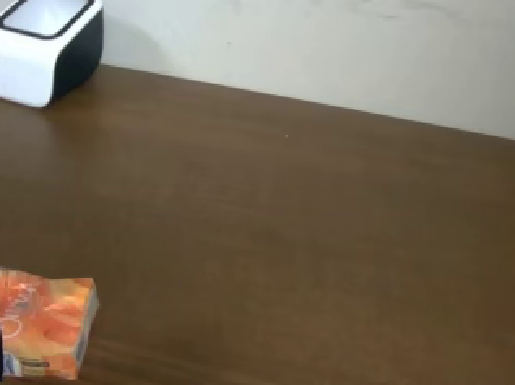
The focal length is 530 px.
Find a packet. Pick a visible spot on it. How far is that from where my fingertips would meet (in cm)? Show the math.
Where the fingertips would meet: pixel (247, 346), depth ≈ 9.5 cm
Packet: pixel (46, 309), depth ≈ 27.5 cm
Ahead = object depth - fingertip depth = 27.5 - 9.5 = 18.0 cm
Right of the fingertips ≈ -10.6 cm
Down from the fingertips ≈ 4.7 cm
Distance = √(ahead² + right² + down²) = √(18.0² + (-10.6)² + 4.7²) = 21.4 cm
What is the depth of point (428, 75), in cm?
60.0
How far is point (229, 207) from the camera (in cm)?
42.4
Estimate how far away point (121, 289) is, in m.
0.33
